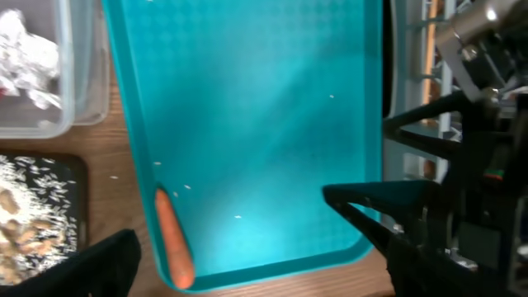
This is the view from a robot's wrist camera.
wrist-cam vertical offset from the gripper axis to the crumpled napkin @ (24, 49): Up by 5 centimeters
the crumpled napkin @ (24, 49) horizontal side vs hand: Left
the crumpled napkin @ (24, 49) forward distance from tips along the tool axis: 20 centimeters
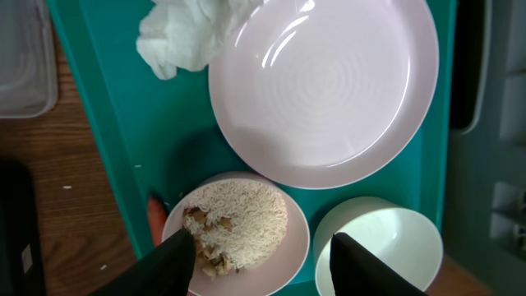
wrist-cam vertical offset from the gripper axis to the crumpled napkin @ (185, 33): Up by 6 centimeters
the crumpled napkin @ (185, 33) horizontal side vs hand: Left
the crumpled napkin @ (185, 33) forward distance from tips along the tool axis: 13 centimeters
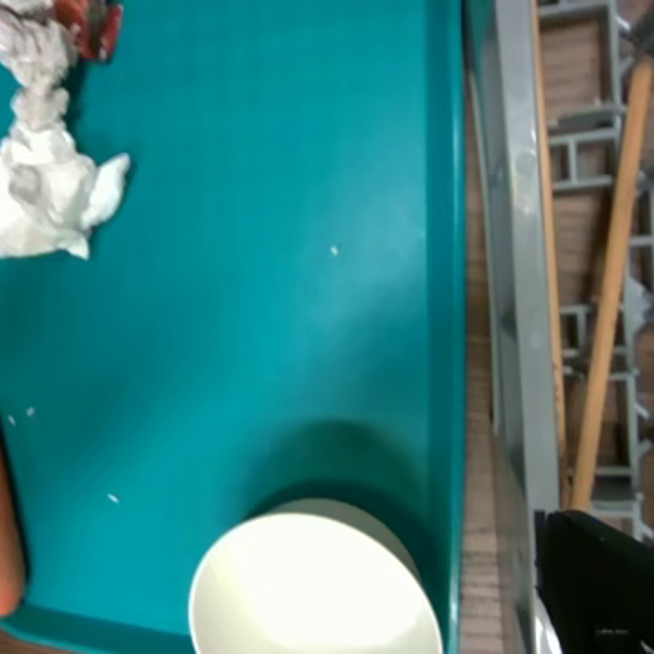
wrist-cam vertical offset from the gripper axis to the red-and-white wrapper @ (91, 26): Up by 9 centimeters
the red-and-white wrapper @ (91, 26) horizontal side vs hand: Left
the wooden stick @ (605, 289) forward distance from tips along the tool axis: 15 centimeters
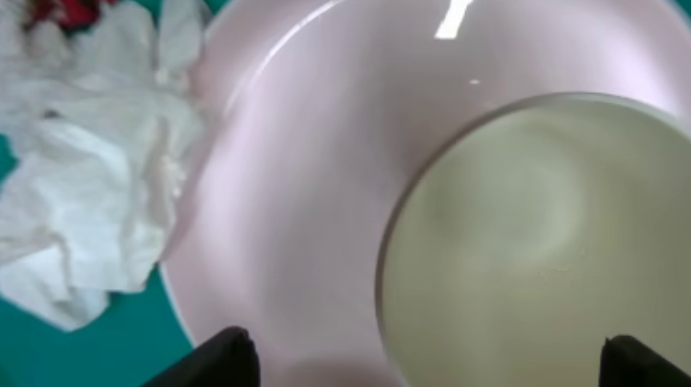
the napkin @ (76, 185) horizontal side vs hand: Left
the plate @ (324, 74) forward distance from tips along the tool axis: 11 centimeters
